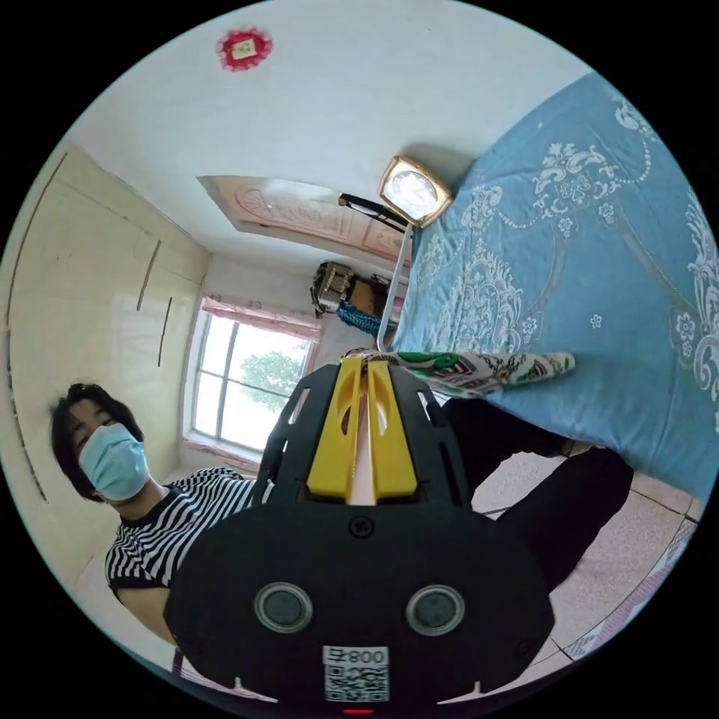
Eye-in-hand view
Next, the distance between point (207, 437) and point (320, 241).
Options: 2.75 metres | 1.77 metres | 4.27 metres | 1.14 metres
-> 4.27 metres
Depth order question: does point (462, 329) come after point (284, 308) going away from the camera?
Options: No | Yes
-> No
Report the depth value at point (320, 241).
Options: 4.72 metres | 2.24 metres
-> 2.24 metres
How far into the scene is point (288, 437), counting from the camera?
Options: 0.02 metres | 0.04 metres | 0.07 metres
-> 0.07 metres
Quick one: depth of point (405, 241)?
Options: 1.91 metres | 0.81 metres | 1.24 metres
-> 1.24 metres
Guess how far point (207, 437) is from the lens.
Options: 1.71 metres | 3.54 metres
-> 3.54 metres
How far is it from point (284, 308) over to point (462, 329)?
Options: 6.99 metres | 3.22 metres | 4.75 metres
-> 3.22 metres
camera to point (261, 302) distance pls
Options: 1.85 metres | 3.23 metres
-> 3.23 metres
